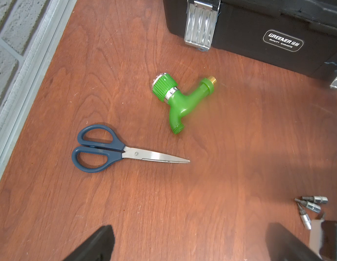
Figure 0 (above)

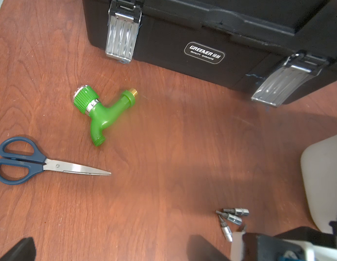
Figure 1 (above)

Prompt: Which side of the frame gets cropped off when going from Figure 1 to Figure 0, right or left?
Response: Right

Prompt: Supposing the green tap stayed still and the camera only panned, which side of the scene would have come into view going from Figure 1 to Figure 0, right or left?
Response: Left

